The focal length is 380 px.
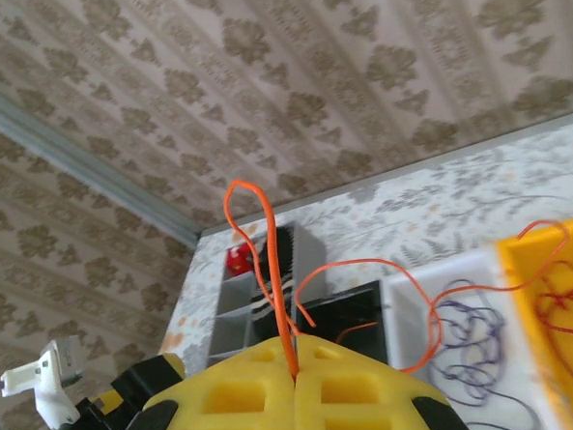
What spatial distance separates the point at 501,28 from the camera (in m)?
0.414

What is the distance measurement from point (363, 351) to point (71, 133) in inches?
26.85

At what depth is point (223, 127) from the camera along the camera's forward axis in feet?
2.118

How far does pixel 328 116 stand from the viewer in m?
0.576

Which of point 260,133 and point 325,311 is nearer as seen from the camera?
point 325,311

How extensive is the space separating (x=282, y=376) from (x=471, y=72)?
19.82 inches

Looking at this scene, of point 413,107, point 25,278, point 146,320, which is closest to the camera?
point 413,107

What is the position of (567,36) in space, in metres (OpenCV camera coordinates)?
(0.309, -0.196, 0.406)

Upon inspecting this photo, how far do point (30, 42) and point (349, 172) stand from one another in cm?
55.0

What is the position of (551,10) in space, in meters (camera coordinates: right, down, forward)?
(0.279, -0.216, 0.389)

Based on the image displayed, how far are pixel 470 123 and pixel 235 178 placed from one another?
43.5 cm

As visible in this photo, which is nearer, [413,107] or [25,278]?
[413,107]

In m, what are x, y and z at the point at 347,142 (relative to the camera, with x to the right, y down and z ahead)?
(0.099, -0.118, 0.614)

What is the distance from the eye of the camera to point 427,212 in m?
0.524

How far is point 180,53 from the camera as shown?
53.7 centimetres

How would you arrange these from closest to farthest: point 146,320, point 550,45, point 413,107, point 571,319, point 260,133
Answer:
point 571,319, point 550,45, point 413,107, point 260,133, point 146,320

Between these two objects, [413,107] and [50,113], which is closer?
[413,107]

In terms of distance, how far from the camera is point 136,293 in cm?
84.8

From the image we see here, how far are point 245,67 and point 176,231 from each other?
1.746ft

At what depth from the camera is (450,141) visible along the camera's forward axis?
56.3cm

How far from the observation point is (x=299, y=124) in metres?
0.602

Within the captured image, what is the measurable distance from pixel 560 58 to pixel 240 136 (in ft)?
1.513

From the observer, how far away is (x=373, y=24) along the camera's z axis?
0.443m
